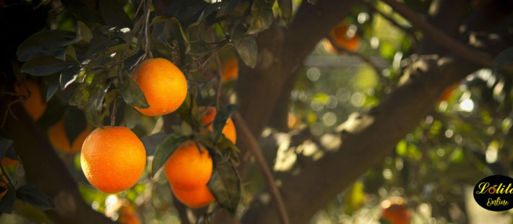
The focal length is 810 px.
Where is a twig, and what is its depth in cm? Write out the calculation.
Location: (217, 73)
Endpoints: (212, 29), (218, 110)
Size in pixels = √((218 − 212)² + (110 − 29)²) = 81 px
Real size ≈ 10.8 cm
Depth = focal length × real size / size in pixels = 810 × 10.8 / 81 = 108.0 cm
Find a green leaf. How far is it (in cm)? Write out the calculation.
Location: (225, 184)
Endpoints: (218, 153), (232, 216)
Size in pixels = √((232 − 218)² + (216 − 153)²) = 65 px
Real size ≈ 7.9 cm
Depth = focal length × real size / size in pixels = 810 × 7.9 / 65 = 98.4 cm
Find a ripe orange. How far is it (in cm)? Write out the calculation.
Location: (113, 159)
Endpoints: (110, 127), (115, 192)
Size in pixels = √((115 − 110)² + (192 − 127)²) = 65 px
Real size ≈ 6.9 cm
Depth = focal length × real size / size in pixels = 810 × 6.9 / 65 = 86.0 cm
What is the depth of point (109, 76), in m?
0.86
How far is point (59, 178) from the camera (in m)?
1.09
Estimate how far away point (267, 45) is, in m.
1.19
